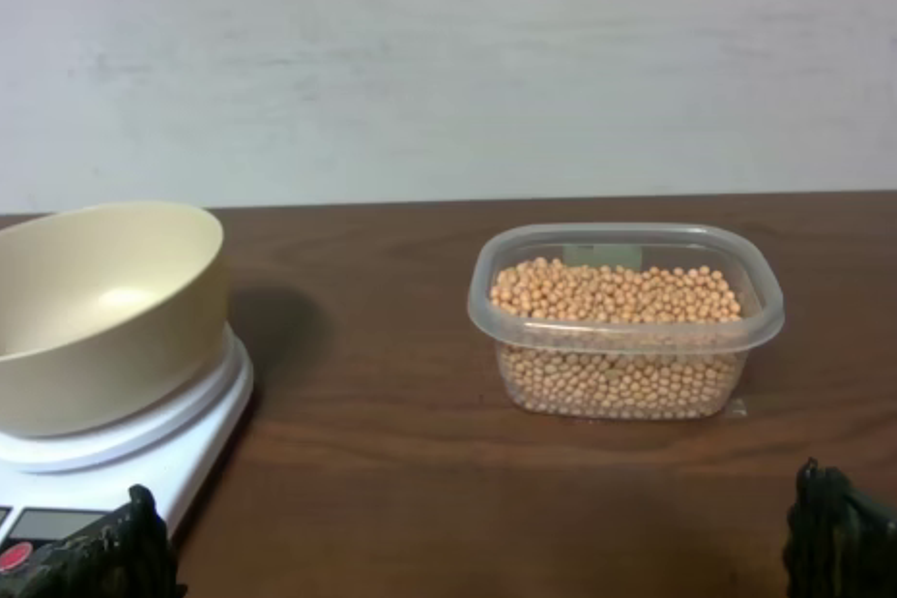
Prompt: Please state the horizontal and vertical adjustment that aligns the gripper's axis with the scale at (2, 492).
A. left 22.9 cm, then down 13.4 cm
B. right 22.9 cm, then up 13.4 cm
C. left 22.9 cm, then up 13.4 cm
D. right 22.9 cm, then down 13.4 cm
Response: A

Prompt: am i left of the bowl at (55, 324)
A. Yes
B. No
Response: B

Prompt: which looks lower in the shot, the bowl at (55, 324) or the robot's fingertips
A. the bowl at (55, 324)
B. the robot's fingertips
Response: B

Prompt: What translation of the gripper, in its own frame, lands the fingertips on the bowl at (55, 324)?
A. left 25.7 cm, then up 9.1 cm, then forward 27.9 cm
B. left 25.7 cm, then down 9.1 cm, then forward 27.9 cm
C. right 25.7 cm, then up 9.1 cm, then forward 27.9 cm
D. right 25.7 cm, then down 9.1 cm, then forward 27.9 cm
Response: B

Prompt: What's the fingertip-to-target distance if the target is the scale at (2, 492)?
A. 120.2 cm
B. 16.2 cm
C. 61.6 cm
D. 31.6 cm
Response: D

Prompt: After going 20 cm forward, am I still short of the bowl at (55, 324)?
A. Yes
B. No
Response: A

